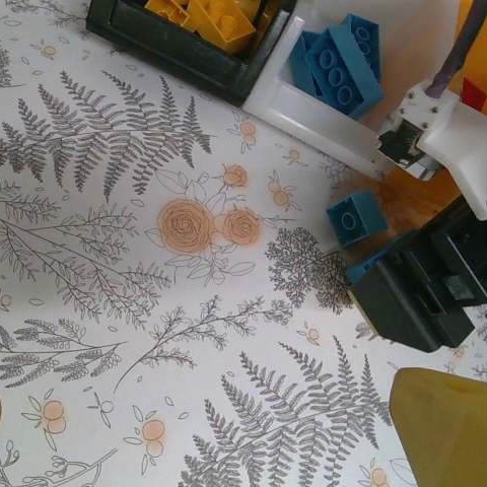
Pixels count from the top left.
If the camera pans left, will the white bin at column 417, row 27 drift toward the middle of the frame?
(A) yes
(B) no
(B)
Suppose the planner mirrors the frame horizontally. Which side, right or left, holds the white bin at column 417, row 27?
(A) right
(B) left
(B)
